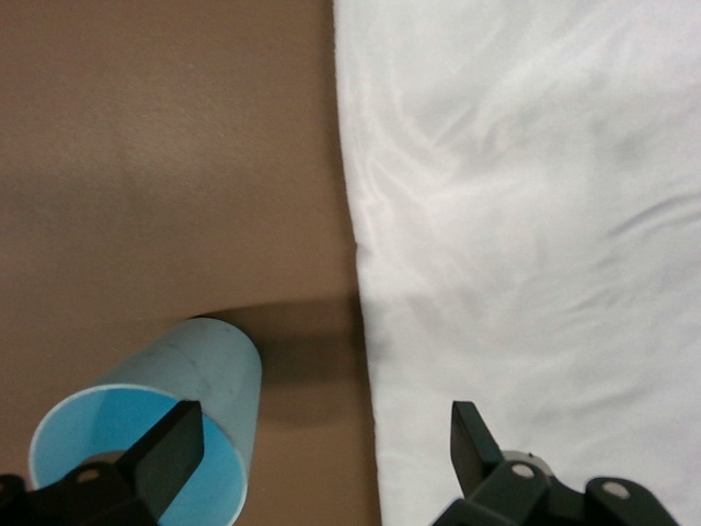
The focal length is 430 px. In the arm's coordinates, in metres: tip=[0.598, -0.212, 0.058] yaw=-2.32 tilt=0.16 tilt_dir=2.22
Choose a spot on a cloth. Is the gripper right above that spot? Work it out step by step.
Cloth: at (526, 219)
Spot straight below the gripper: (337, 355)
Gap right in the picture ≈ 0.090 m
Gap up in the picture ≈ 0.073 m
Picture right, in the arm's axes = (cos(yaw), sin(yaw)) = (cos(-2.32), sin(-2.32)) = (-0.681, -0.732)
Picture up, in the arm's axes = (-sin(yaw), cos(yaw)) = (0.732, -0.681)
Move = gap right × picture right + gap up × picture up = 0.090 × (-0.681, -0.732) + 0.073 × (0.732, -0.681) = (-0.008, -0.116) m
Goal = tip + move = (0.598, -0.212) + (-0.008, -0.116) = (0.590, -0.328) m
Distance to move = √((-0.008)² + (-0.116)²) = 0.116 m
Lined up (within 0.02 m)? 0.116 ≥ 0.02, so no
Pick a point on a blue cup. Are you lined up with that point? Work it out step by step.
Blue cup: at (118, 418)
Spot straight below the gripper: (337, 355)
Gap right in the picture ≈ -0.099 m
Gap up in the picture ≈ -0.011 m
Picture right, in the arm's axes = (cos(yaw), sin(yaw)) = (cos(-2.32), sin(-2.32)) = (-0.681, -0.732)
Picture up, in the arm's axes = (-sin(yaw), cos(yaw)) = (0.732, -0.681)
Move = gap right × picture right + gap up × picture up = -0.099 × (-0.681, -0.732) + (-0.011) × (0.732, -0.681) = (0.059, 0.080) m
Goal = tip + move = (0.598, -0.212) + (0.059, 0.080) = (0.657, -0.132) m
Distance to move = √(0.059² + 0.080²) = 0.099 m
Lined up (within 0.02 m)? 0.099 ≥ 0.02, so no
